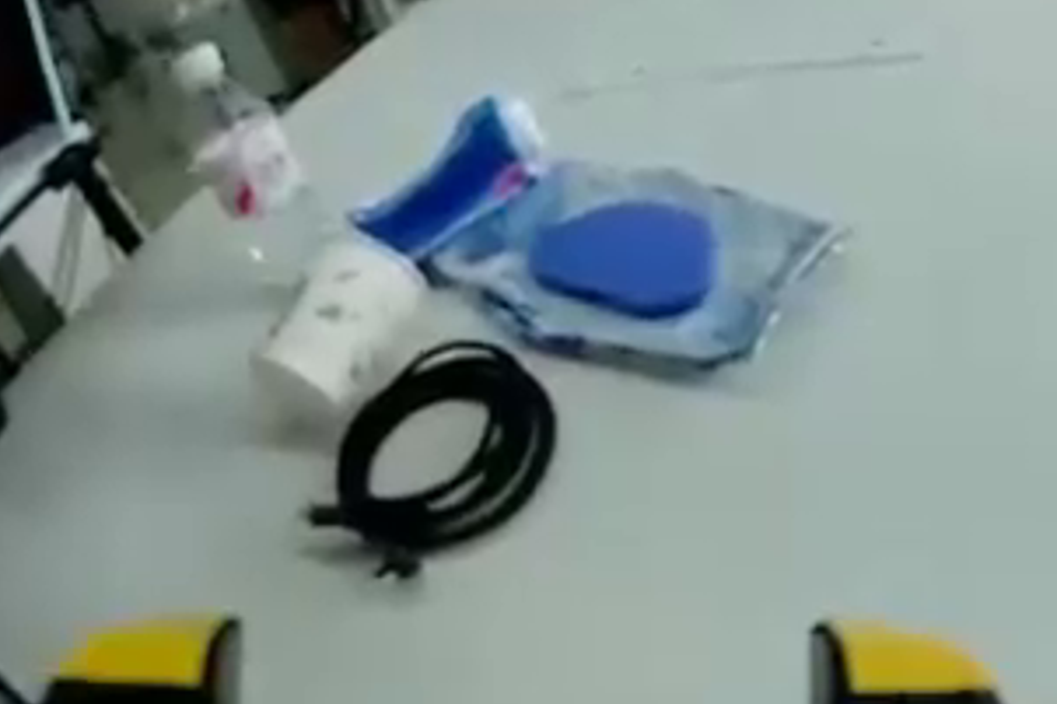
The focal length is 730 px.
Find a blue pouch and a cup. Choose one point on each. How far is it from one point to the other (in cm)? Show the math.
Blue pouch: at (764, 243), depth ≈ 33.8 cm
Cup: at (320, 359), depth ≈ 33.7 cm
Offset in the image plane ≈ 21.9 cm
Depth offset = 33.8 − 33.7 = 0.1 cm
Total distance = √(offset in the image plane² + depth offset²) = √(21.9² + 0.1²) = 21.9 cm
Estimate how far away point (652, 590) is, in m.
0.233
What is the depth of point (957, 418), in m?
0.235
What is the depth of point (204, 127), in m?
0.431
